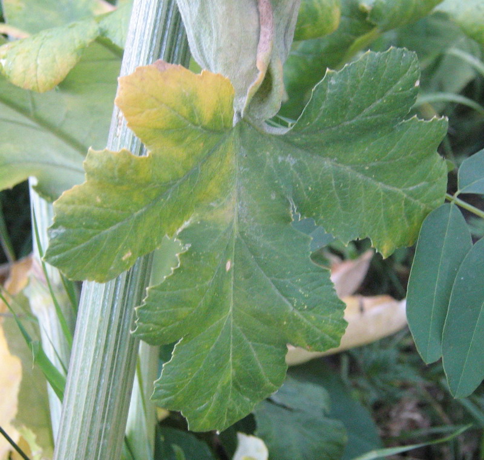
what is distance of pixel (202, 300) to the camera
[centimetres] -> The depth is 18.9 cm.
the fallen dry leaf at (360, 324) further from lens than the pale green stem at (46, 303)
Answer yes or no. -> Yes.
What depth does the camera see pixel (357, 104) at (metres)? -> About 0.190 m.
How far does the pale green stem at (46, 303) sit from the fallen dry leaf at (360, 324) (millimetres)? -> Around 122 mm.
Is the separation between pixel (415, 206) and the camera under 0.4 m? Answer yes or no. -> Yes.
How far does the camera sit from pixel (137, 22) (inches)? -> The camera is 7.6 in from pixel (137, 22).
